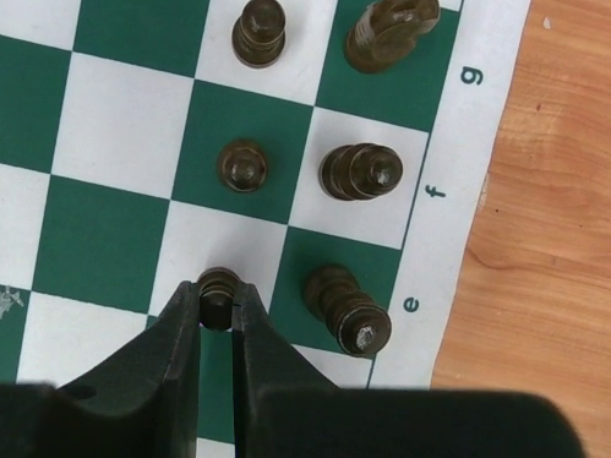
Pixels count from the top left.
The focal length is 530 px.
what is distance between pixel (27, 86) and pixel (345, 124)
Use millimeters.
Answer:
The actual distance between pixel (27, 86) and pixel (345, 124) is close to 96 mm.
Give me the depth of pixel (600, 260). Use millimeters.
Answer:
The estimated depth of pixel (600, 260) from the camera is 183 mm.
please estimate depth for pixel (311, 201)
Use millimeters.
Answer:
Pixel (311, 201) has a depth from the camera of 164 mm.
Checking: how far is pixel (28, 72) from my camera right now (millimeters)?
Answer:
Pixel (28, 72) has a depth from the camera of 146 mm.
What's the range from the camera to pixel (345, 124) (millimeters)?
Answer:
The distance from the camera to pixel (345, 124) is 163 mm.
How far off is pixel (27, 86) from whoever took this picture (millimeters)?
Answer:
The range from the camera to pixel (27, 86) is 147 mm.
